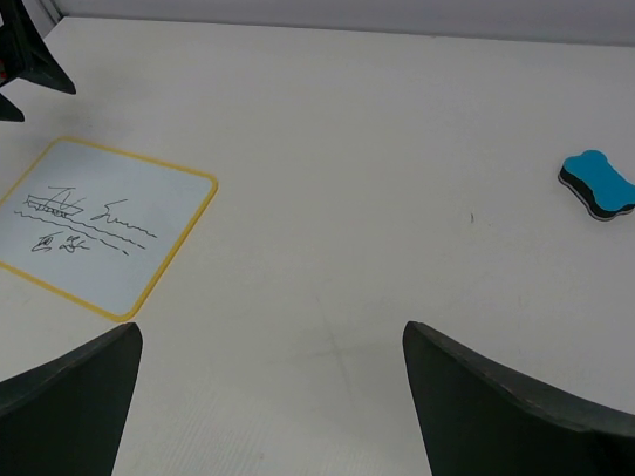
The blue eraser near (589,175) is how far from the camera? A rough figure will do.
Roughly 44cm from the viewpoint.
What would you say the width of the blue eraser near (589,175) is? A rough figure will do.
About 4cm.
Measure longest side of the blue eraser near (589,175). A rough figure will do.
Looks like 8cm.
